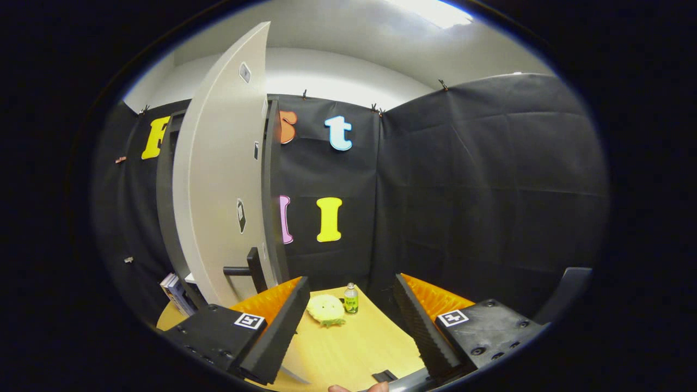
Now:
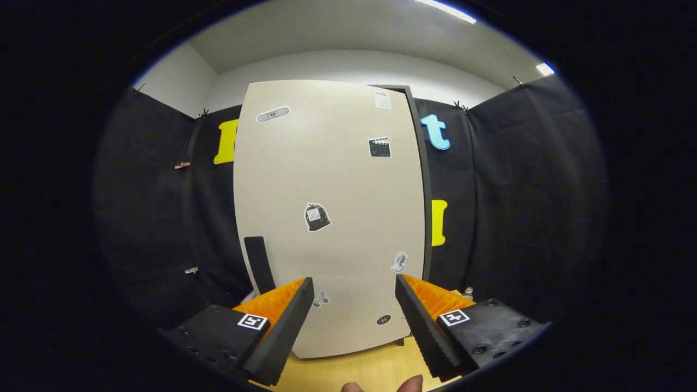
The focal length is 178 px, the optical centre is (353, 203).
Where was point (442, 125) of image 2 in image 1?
[348, 127]
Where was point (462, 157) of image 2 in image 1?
[364, 157]
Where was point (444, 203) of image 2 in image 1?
[338, 201]
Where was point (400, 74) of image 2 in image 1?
[325, 75]
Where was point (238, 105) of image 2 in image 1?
[175, 104]
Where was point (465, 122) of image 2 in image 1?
[377, 124]
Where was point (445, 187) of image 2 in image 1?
[340, 186]
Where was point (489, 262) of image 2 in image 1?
[390, 260]
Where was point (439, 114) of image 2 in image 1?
[350, 115]
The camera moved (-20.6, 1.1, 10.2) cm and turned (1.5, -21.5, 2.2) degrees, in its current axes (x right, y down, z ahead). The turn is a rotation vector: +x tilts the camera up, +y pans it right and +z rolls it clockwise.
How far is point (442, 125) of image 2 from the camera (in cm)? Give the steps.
Same point in image 1: (348, 127)
Lens distortion: too large to triangulate
Estimated depth ≈ 87.9 cm
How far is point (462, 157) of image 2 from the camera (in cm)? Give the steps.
Same point in image 1: (364, 157)
Lens distortion: too large to triangulate
Estimated depth ≈ 90.6 cm
